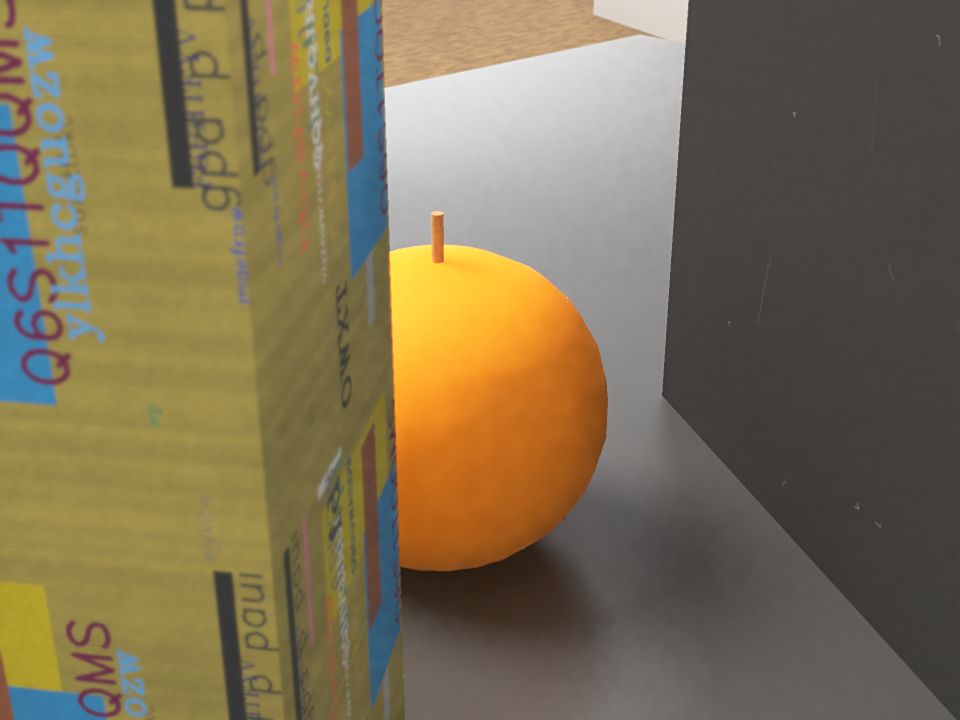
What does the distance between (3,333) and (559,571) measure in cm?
17.0

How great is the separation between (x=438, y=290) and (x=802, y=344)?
3.15 inches

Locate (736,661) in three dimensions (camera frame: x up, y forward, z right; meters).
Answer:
(-0.058, 0.251, 0.050)

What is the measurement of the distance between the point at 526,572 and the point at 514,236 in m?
0.209

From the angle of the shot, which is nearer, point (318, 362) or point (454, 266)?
point (318, 362)

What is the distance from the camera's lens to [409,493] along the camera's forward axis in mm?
245

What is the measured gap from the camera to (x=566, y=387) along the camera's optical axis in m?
0.252

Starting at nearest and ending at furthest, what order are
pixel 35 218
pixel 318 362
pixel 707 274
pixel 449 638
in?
pixel 35 218
pixel 318 362
pixel 449 638
pixel 707 274

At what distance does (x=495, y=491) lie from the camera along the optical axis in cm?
24.7

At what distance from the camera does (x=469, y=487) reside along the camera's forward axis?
24.5 cm

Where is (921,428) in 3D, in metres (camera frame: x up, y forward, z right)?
(-0.012, 0.235, 0.080)

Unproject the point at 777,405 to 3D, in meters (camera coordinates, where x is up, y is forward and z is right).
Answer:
(-0.010, 0.288, 0.066)

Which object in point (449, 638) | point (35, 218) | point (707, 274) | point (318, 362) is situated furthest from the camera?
point (707, 274)

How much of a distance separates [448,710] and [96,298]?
137 millimetres

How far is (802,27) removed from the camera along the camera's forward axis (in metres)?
0.259

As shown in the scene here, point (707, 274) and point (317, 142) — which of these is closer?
point (317, 142)

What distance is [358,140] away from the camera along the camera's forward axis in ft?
0.520

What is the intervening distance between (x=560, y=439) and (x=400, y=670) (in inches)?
2.42

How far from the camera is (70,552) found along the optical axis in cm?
13.8

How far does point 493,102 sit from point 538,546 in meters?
0.391

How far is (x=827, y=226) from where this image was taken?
259 millimetres

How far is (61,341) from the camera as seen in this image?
0.127m

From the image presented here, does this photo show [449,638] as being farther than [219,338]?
Yes
